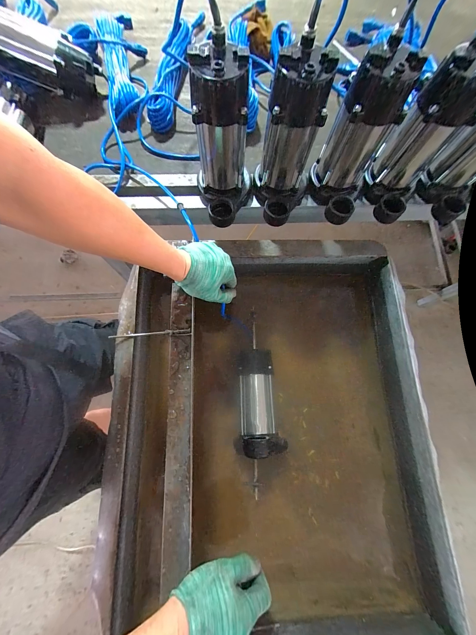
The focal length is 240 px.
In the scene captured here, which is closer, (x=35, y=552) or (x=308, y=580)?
(x=308, y=580)

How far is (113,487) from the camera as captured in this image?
402mm

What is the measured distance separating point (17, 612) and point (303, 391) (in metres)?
1.529

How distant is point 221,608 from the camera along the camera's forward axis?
0.299 metres

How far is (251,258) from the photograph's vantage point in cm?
53.8

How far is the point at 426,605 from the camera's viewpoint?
45.4 cm

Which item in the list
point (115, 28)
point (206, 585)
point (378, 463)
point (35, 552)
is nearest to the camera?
point (206, 585)

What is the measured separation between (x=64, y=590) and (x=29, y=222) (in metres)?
1.563

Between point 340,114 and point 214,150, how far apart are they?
0.796ft

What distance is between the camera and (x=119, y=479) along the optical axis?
0.403 meters

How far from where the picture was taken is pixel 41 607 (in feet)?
3.242

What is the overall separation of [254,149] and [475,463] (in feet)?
6.221

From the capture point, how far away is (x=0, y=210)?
0.211m

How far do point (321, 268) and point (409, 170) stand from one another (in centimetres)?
26.0

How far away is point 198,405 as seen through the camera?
628mm

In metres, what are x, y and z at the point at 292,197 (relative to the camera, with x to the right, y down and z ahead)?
(0.122, -0.270, 0.534)

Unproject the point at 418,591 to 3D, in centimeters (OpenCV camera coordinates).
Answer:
(35.7, 54.1, 46.9)

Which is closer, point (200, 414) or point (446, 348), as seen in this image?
point (200, 414)

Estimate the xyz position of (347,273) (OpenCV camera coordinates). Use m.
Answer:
(0.269, -0.109, 0.583)

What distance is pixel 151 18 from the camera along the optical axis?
2.505ft

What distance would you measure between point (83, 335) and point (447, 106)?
816mm

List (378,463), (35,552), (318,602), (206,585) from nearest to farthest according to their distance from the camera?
(206,585) → (318,602) → (378,463) → (35,552)
